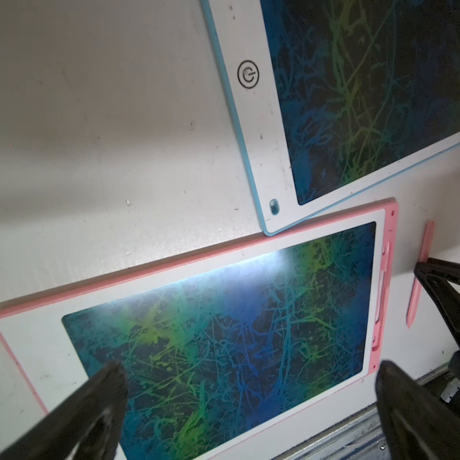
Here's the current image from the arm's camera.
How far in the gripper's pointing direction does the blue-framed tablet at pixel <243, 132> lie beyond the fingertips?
About 4.0 inches along the axis.
